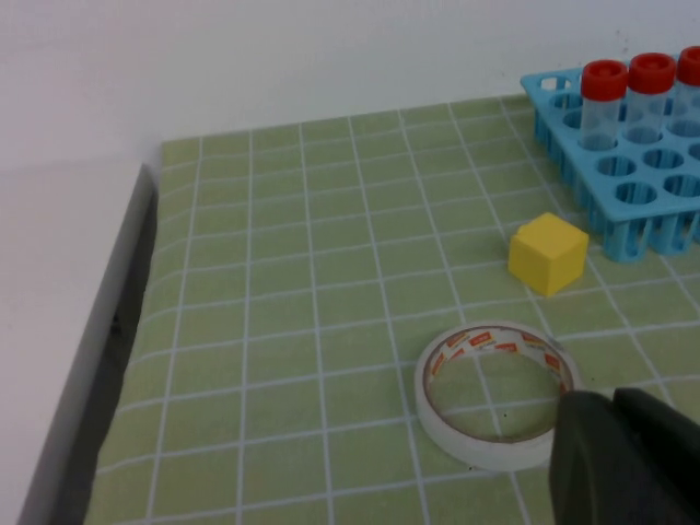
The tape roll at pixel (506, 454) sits 360 mm from the camera.
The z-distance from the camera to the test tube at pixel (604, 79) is 461 mm.
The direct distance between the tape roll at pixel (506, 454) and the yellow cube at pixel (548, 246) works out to 155 mm.
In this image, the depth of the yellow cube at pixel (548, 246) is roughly 451 mm.
